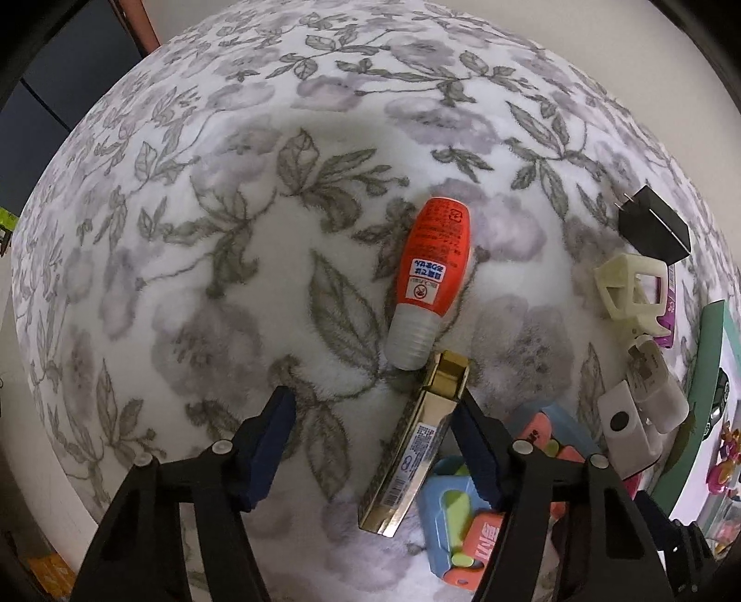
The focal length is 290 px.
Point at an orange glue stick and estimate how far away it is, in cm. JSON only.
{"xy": [438, 243], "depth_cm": 11.2}
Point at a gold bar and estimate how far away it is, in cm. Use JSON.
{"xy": [407, 460], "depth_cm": 9.7}
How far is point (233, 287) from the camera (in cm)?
12.9
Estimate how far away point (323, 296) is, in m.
0.128
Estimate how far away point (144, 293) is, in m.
0.130
